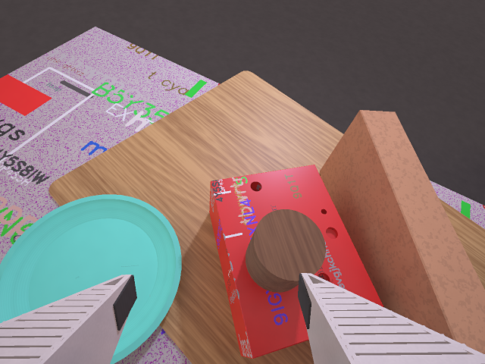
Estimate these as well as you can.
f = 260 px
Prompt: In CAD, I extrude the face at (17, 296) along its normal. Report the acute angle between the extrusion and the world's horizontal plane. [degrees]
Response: 66 degrees.

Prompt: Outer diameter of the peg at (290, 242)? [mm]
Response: 44 mm.

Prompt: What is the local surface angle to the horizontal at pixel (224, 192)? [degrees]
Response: 0 degrees.

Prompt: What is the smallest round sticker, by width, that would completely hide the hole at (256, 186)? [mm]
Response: 10 mm.

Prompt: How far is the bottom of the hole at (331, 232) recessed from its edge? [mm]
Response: 3 mm.

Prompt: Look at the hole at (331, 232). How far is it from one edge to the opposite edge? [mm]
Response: 10 mm.

